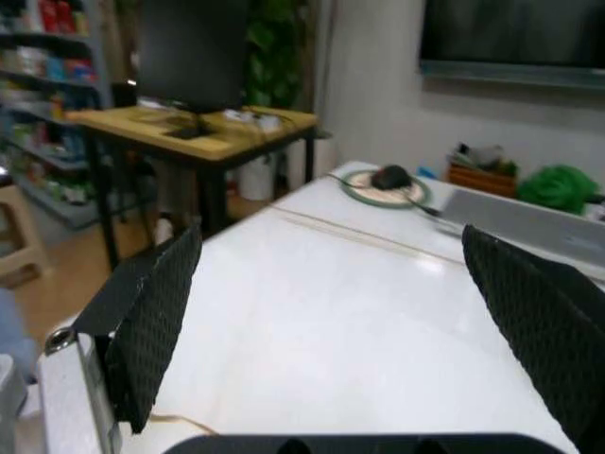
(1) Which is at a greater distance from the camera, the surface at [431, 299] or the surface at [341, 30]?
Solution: surface at [341, 30]
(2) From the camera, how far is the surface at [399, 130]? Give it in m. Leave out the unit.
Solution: 2.50
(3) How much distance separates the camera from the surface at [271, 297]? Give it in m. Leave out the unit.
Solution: 0.43
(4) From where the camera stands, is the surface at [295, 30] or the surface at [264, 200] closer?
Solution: surface at [295, 30]
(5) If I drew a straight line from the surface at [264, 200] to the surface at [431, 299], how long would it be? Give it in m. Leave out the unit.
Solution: 2.52
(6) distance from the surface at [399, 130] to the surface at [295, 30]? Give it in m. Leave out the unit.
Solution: 1.03
